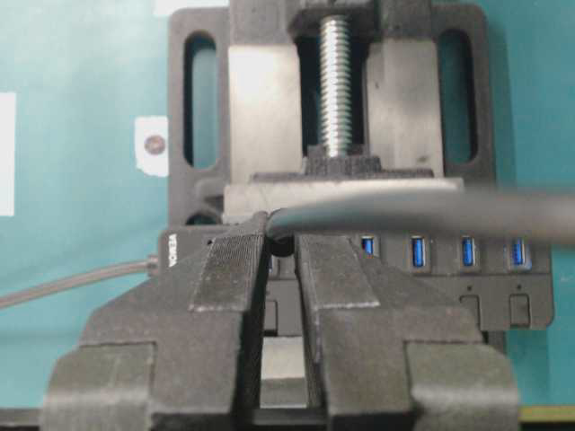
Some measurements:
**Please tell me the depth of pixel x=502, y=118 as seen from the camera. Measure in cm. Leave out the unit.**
30.0

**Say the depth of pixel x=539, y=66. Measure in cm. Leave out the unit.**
30.3

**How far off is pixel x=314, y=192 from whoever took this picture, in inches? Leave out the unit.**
9.5

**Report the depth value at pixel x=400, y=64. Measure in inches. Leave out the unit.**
10.7

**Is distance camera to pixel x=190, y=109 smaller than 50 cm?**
yes

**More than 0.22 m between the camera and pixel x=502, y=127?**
yes

